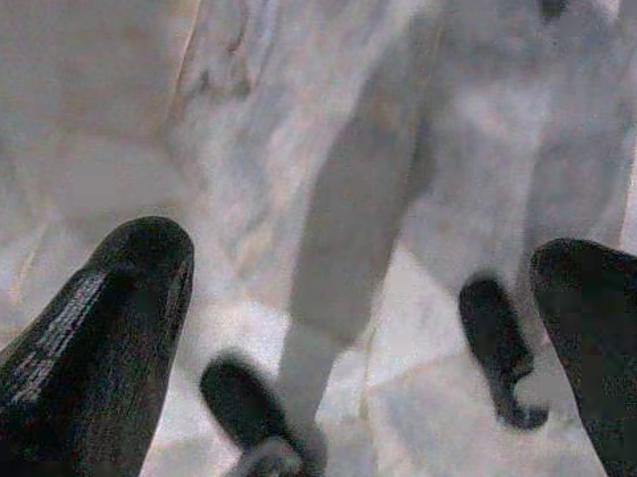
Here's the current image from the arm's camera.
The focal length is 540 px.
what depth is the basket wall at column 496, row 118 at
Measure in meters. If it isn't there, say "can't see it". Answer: can't see it
Please report the distance between the lens and the surface at column 356, row 180. Measure in meters. Answer: 0.663
Locate the marble floor and estimate the distance from the camera (meters). If it isn't there, say "can't see it". Answer: column 327, row 69, 0.659 metres
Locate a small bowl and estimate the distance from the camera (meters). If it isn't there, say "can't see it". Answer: can't see it
